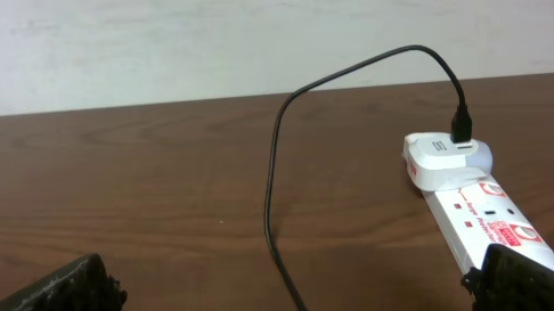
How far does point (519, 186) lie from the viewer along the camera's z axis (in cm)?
36.5

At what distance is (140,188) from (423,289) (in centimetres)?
31.2

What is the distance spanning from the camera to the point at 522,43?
0.558 metres

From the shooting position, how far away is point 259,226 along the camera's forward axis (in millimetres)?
353

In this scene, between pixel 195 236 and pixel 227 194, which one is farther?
pixel 227 194

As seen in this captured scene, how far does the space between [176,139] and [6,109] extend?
1.219 ft

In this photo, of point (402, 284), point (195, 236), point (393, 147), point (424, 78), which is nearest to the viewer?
point (402, 284)

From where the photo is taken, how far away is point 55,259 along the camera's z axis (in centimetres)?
34.6

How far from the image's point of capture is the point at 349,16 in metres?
0.547

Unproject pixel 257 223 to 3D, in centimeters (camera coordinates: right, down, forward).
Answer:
(-1.9, 6.5, 35.6)

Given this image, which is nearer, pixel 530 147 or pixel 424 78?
pixel 530 147

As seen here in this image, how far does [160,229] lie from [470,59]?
52.2 cm

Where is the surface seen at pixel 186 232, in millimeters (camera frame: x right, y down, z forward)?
(-86, 74, 355)

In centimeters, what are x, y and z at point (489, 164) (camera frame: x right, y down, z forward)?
(19.0, 0.8, 32.5)

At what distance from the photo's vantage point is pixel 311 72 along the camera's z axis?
1.963 ft

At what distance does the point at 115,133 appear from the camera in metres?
0.554

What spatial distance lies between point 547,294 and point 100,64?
2.153 ft

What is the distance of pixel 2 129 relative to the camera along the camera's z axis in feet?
2.036

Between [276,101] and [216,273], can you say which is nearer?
[216,273]

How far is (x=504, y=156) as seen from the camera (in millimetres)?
409

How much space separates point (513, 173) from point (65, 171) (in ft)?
1.737

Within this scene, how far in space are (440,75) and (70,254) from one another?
56.6cm

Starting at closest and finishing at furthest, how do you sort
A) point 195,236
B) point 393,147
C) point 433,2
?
point 195,236, point 393,147, point 433,2
